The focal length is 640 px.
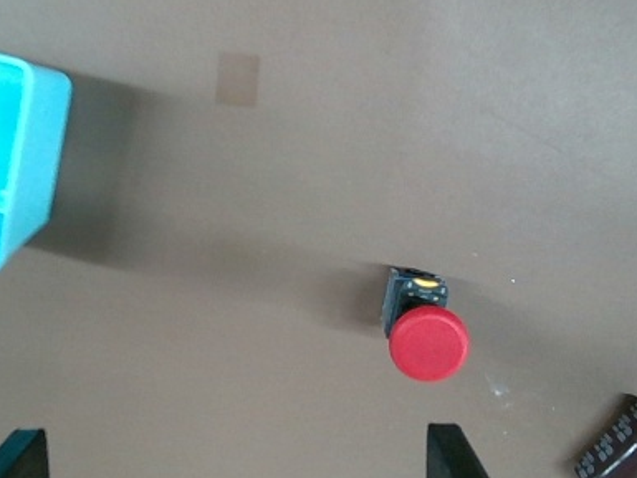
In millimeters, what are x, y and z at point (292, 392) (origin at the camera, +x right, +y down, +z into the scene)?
(-17, 96, 409)

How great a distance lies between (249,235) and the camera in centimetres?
38.4

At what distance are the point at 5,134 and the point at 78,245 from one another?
7.9 cm

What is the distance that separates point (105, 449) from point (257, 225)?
0.18 metres

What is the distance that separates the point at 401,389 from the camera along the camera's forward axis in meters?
0.41

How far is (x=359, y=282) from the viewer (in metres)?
0.39

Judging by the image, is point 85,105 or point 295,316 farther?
point 295,316

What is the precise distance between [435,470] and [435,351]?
6.92 inches

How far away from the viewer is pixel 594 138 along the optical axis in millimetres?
370

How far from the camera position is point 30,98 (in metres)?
0.30

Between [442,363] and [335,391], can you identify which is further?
[335,391]

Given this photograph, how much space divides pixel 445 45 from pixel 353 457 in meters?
0.26

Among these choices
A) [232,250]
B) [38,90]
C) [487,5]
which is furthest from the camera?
[232,250]

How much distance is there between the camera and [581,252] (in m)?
0.39

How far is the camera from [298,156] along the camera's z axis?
14.63 inches

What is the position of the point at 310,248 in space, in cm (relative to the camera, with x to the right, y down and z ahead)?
(-0.5, 0.6, 38.6)

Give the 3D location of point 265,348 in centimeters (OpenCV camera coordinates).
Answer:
(-3.3, 6.7, 40.2)

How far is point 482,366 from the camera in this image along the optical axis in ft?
1.33

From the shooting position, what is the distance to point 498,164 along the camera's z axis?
37.4cm

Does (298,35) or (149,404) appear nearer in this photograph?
(298,35)

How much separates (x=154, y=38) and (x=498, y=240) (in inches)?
9.13

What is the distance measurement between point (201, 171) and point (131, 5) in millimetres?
102

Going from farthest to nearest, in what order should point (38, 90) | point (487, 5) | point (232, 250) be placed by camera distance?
point (232, 250)
point (487, 5)
point (38, 90)
